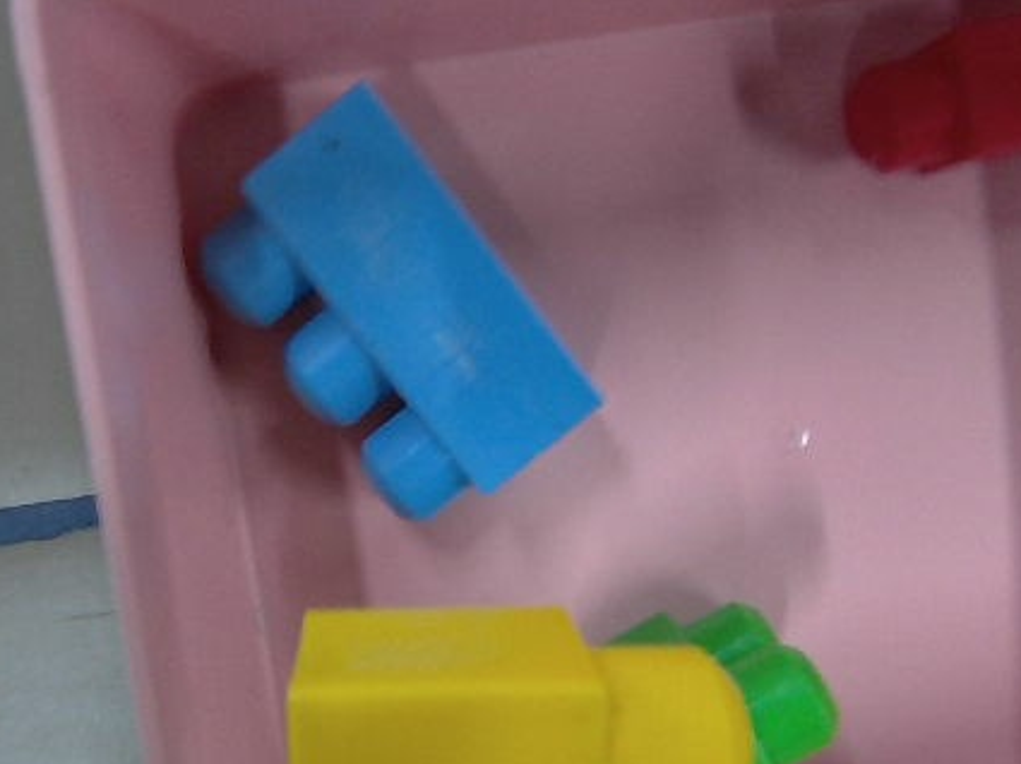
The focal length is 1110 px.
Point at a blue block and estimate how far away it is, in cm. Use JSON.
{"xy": [349, 222], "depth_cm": 26.4}
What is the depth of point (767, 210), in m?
0.302
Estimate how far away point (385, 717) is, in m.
0.128
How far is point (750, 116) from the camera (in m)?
0.299
